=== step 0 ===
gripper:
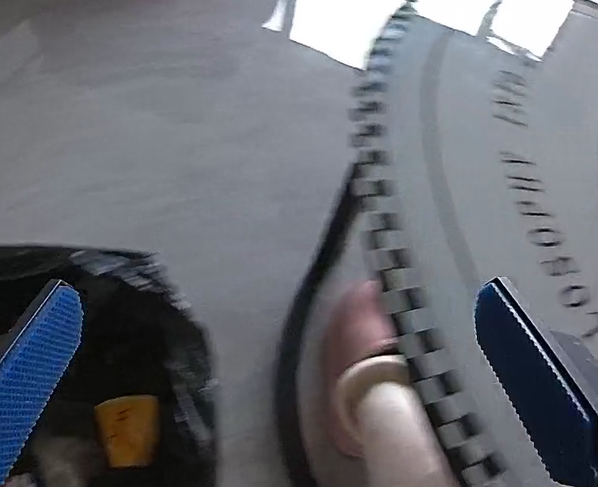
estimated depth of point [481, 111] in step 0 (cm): 35.2
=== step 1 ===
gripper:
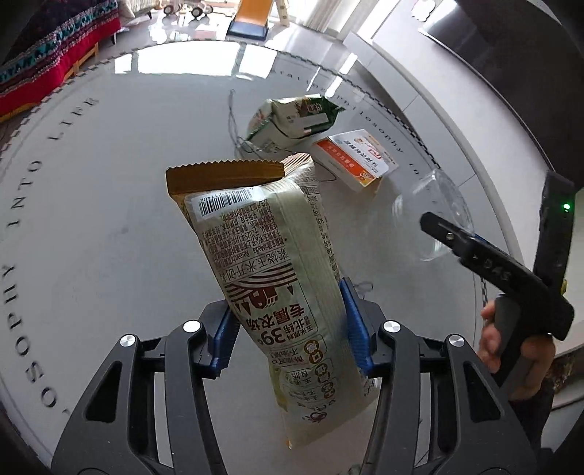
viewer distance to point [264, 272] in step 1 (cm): 8.2
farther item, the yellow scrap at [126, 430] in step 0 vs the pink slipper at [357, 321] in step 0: pink slipper
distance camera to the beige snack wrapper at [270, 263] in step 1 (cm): 8.2
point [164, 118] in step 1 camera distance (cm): 18.8
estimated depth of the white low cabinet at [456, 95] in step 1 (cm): 105.0
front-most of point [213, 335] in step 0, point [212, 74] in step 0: point [213, 335] in step 0
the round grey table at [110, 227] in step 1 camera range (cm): 12.9
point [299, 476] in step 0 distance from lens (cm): 57.4
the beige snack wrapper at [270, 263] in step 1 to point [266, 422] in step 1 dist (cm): 12.4
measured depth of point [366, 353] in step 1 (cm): 7.0
